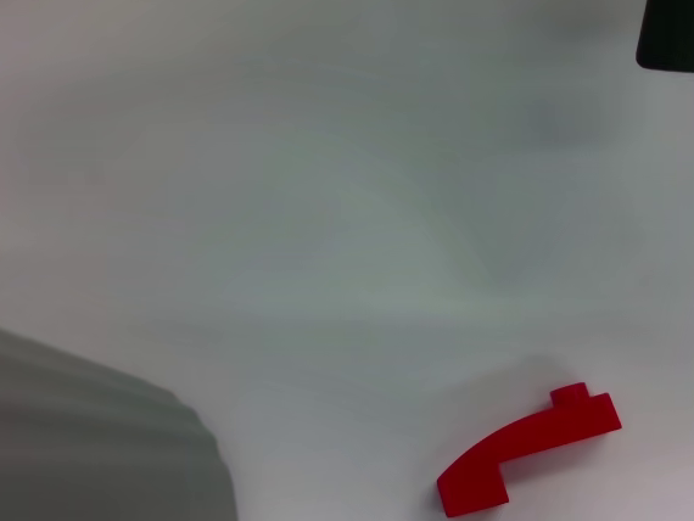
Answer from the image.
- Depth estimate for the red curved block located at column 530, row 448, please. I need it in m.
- 0.185 meters
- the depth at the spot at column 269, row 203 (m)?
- 0.221 meters
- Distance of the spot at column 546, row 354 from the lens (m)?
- 0.200 meters
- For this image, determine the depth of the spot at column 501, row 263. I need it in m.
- 0.208 meters
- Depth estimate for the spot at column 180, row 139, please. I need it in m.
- 0.230 meters
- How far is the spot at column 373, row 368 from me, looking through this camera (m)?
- 0.206 meters
